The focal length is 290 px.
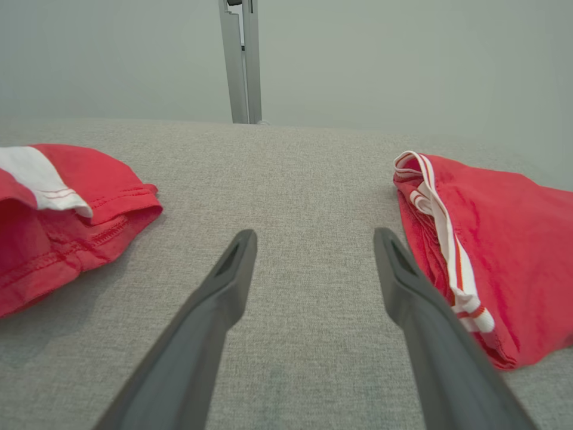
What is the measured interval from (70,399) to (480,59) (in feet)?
2.75

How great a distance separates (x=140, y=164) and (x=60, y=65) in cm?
60.1

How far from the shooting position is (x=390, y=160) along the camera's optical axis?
1.083 feet

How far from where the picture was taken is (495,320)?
14.6 cm

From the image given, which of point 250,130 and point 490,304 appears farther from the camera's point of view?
point 250,130

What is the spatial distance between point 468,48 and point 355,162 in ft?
1.74

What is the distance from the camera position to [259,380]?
0.15 metres

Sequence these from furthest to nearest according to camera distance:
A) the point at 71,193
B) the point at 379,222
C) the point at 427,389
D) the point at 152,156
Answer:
the point at 152,156 → the point at 379,222 → the point at 71,193 → the point at 427,389

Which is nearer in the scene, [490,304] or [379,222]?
[490,304]

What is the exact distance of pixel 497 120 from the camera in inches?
27.43

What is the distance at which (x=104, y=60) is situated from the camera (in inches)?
26.00

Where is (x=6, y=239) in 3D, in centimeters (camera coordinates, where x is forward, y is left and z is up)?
(14.2, 13.4, -1.2)

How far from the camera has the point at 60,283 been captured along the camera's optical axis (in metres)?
0.15

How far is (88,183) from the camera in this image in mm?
198

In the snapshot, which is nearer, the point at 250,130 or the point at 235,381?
the point at 235,381

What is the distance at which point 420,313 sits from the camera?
0.07 m

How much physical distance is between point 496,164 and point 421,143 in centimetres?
9.4

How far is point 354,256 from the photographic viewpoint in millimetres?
210

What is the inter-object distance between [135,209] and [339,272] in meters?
0.15

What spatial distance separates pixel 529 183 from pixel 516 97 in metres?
0.59

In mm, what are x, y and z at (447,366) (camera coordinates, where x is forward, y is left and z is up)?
(60, -34, -32)

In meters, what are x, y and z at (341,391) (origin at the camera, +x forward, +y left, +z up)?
(0.146, -0.027, -0.089)

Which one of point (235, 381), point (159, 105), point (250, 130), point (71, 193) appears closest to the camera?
point (235, 381)
